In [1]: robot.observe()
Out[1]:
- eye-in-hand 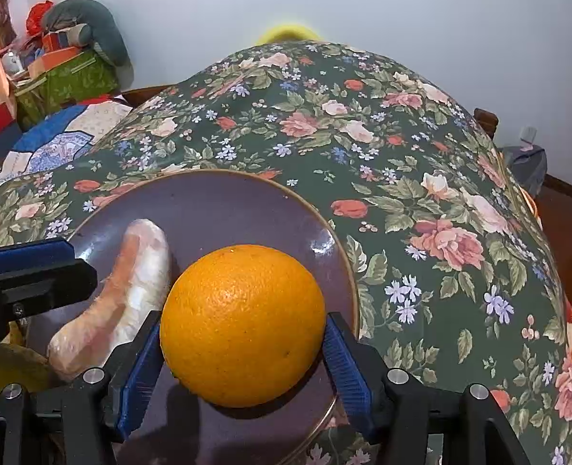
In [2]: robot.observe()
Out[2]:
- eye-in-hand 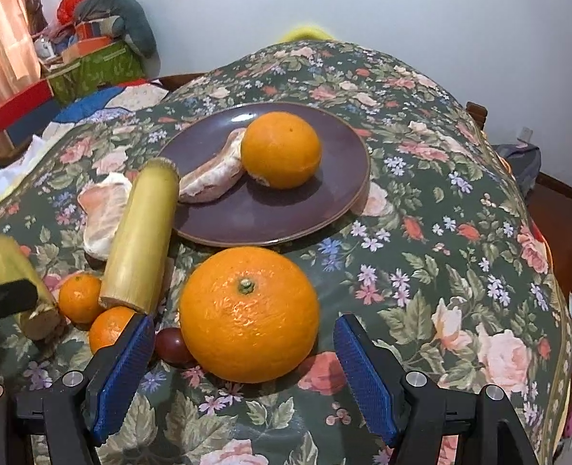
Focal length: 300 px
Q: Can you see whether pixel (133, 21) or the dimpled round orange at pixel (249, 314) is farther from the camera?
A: pixel (133, 21)
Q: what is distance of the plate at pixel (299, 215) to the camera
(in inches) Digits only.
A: 8.5
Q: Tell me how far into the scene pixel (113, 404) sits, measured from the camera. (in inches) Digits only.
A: 2.4
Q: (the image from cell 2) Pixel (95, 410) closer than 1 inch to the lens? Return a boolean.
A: False
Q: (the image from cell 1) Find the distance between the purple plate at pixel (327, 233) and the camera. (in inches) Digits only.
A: 6.0
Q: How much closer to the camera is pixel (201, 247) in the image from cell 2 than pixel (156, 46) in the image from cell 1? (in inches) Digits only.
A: 39.1
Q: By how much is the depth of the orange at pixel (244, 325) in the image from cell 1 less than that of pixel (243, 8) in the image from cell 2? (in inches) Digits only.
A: 42.3
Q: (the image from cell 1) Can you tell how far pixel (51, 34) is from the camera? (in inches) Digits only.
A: 35.3
